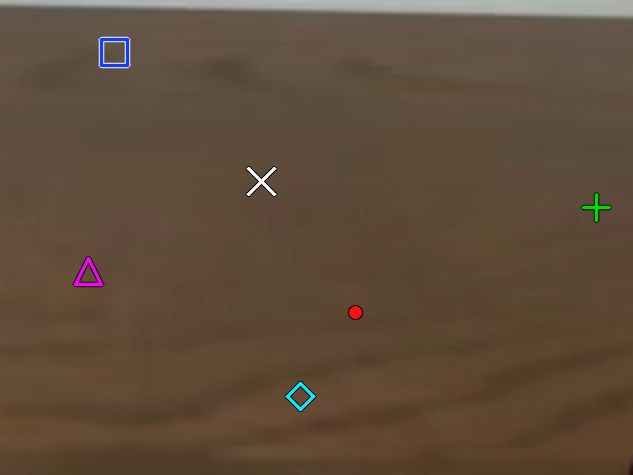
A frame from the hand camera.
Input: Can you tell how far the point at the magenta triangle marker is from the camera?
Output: Close to 38.1 centimetres.
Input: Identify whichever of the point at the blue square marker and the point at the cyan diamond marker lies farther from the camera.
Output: The point at the blue square marker is further away.
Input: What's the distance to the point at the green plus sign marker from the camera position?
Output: About 46.8 centimetres.
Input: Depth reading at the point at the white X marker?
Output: The depth is 44.9 centimetres.
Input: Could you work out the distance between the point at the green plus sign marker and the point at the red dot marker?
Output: About 13.6 centimetres apart.
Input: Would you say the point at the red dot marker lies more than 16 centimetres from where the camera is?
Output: yep
